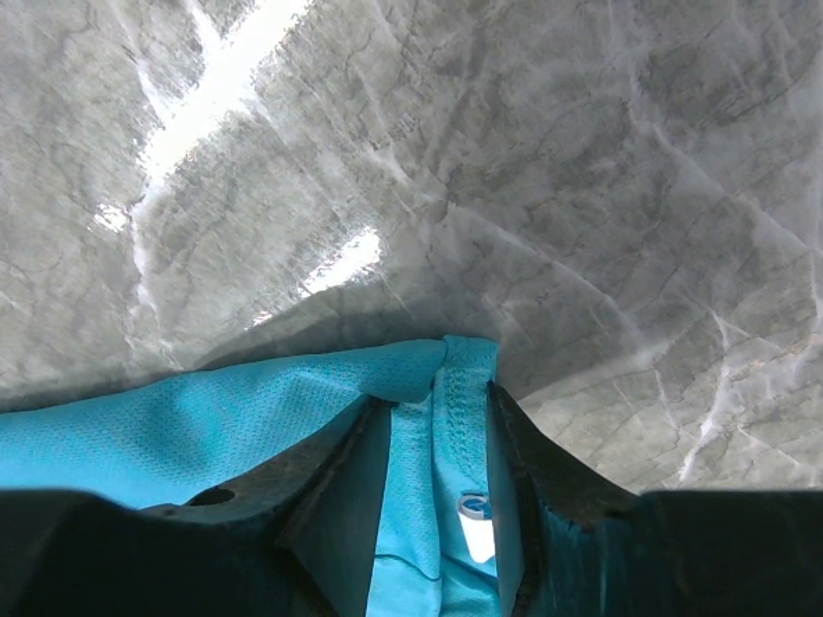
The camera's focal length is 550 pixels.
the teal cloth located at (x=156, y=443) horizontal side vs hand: Left.
